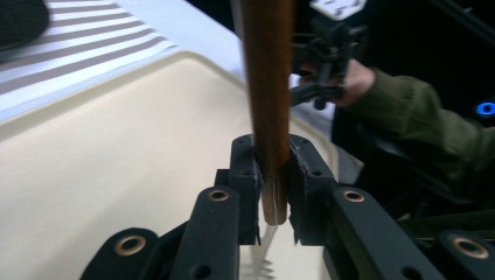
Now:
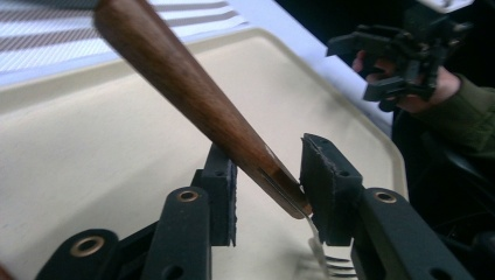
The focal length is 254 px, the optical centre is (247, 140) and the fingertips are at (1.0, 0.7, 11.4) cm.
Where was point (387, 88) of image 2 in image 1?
[302, 92]
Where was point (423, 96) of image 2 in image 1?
[335, 95]
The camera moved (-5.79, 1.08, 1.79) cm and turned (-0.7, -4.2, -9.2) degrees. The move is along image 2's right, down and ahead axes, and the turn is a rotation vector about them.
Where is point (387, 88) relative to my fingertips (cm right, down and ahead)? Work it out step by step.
Match in image 1: (302, 92)
Lens distortion: small
Without the rotation = (302, 92) rotated by (0.7, 4.2, 9.2) degrees = (329, 99)
Parallax in x = 329 - 387 = -58 px
Pixels from centre = 329 - 247 = 82 px
Depth = (focal length × move right - pixels from centre × move ahead) / parallax = (254 × (-5.79) - 82 × 1.79) / (-58) = (-1470.66 - 146.78) / (-58) = -1617.44 / (-58) = 27.9 cm
Right of the camera = (x - centre x) × depth / focal length = (387 - 247) × 27.9 / 254 = 15.4 cm
Down from the camera = (y - centre y) × depth / focal length = (88 - 140) × 27.9 / 254 = -5.7 cm
From the fingertips = (right, down, depth) - fingertips = (15.4, -5.7, 27.9) - (1.0, 0.7, 11.4) = (14.4, -6.4, 16.5) cm
Between the fingers? no
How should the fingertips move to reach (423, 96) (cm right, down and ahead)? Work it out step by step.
Match in image 1: (335, 95)
Lens distortion: small
Without the rotation = (335, 95) rotated by (0.7, 4.2, 9.2) degrees = (363, 107)
Parallax in x = 363 - 423 = -60 px
Pixels from centre = 363 - 247 = 116 px
Depth = (focal length × move right - pixels from centre × move ahead) / parallax = (254 × (-5.79) - 116 × 1.79) / (-60) = (-1470.66 - 207.64) / (-60) = -1678.3 / (-60) = 28.0 cm
Right of the camera ≈ 19.6 cm
Down from the camera ≈ -4.9 cm
From the fingertips = (right, down, depth) - fingertips = (19.6, -4.9, 28.0) - (1.0, 0.7, 11.4) = (18.6, -5.6, 16.6) cm
Between the fingers? no
